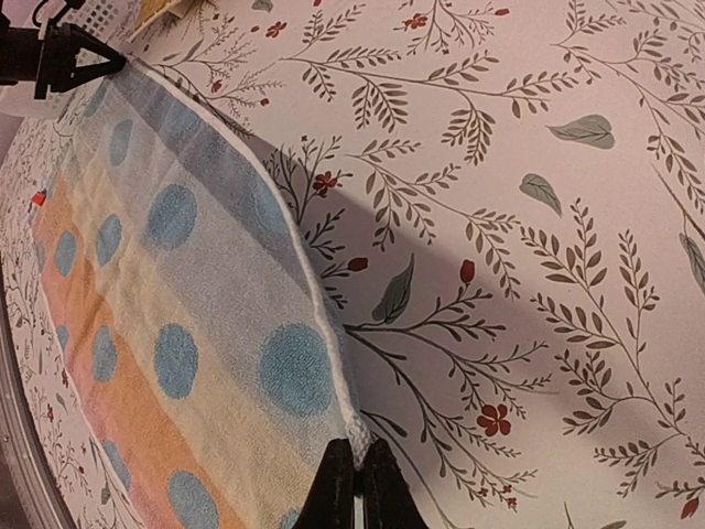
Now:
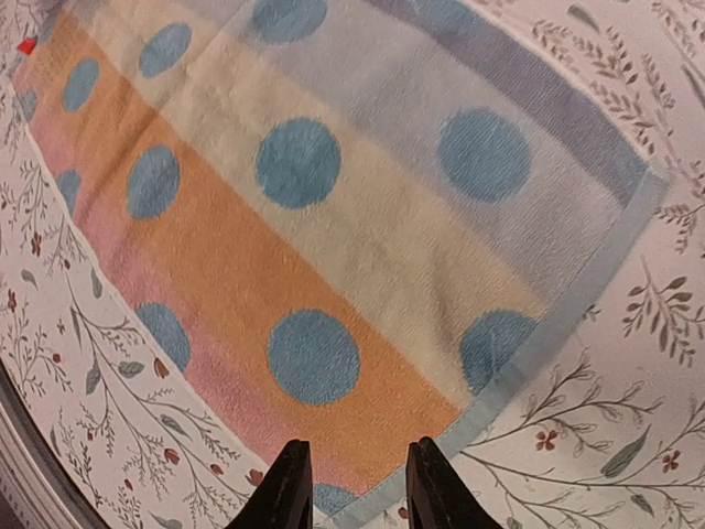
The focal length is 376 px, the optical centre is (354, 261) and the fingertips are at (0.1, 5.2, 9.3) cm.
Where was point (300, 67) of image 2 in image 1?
[175, 275]
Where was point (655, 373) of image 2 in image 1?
out of view
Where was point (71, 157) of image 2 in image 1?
[63, 314]
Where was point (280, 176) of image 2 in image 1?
[166, 371]
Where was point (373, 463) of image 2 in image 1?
out of view
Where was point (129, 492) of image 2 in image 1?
out of view
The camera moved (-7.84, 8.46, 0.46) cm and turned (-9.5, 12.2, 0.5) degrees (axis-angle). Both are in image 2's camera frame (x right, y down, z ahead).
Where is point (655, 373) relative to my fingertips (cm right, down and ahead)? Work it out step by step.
In image 1: out of view, so can't triangulate
Depth: about 14.0 cm
Right of the camera: about 15.1 cm
Down from the camera: about 5.6 cm
Offset = (right, down, depth) - fingertips = (15.1, 5.6, 14.0) - (0.1, 5.2, 9.3) = (15.0, 0.4, 4.7) cm
Between the fingers? no
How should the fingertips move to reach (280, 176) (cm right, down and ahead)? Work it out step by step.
In image 1: (166, 371)
Lens distortion: too large to triangulate
Depth: about 17.8 cm
Right of the camera = (x - centre x) * depth / focal length = (280 - 354) * 17.8 / 376 = -3.5 cm
Down from the camera = (y - centre y) * depth / focal length = (176 - 261) * 17.8 / 376 = -4.0 cm
Offset = (right, down, depth) - fingertips = (-3.5, -4.0, 17.8) - (0.1, 5.2, 9.3) = (-3.6, -9.2, 8.5) cm
Between the fingers? no
